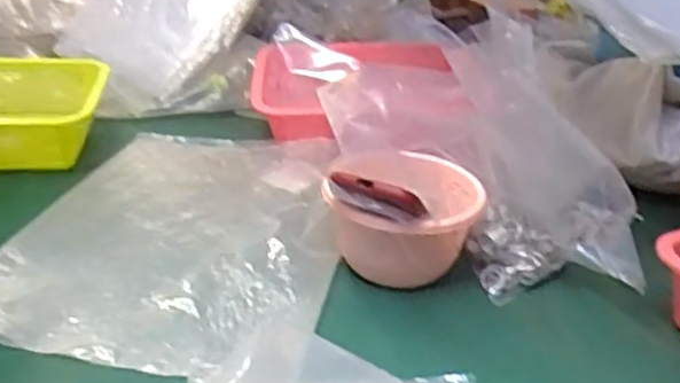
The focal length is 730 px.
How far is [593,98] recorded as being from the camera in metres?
0.870

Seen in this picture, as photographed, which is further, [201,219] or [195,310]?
[201,219]

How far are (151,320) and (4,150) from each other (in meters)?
0.330

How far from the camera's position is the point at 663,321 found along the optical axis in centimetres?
66.3

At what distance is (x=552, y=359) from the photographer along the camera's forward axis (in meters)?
0.620

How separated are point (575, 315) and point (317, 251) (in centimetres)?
24.9

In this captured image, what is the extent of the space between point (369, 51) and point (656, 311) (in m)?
0.562

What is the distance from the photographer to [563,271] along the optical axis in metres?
0.713

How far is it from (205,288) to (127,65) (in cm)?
48.2

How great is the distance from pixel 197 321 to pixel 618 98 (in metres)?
0.555

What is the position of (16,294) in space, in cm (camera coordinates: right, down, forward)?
(-27.4, 8.7, 64.4)

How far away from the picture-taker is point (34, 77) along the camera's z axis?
98.7 cm

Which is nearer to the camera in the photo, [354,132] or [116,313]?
[116,313]

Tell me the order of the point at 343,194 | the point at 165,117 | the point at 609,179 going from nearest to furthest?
the point at 343,194 → the point at 609,179 → the point at 165,117

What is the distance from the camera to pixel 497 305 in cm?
67.3

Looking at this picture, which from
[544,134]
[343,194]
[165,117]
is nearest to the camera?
[343,194]

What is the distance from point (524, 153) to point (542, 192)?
5.0cm

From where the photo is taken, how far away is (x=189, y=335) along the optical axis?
0.614 metres

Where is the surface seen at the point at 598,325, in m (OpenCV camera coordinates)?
(0.235, 0.121, 0.655)

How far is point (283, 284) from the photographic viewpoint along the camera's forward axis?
66.0 centimetres

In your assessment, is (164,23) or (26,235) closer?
(26,235)

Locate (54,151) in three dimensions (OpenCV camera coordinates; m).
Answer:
(-0.321, -0.045, 0.846)

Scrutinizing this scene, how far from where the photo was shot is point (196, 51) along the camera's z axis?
100.9cm
